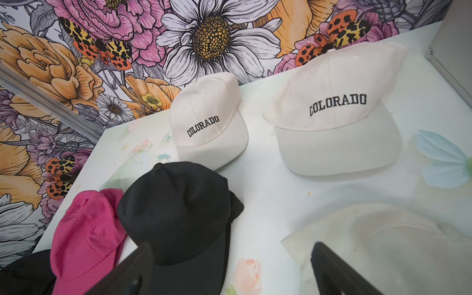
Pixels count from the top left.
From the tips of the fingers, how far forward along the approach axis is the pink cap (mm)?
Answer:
156 millimetres.
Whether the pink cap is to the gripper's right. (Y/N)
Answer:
N.
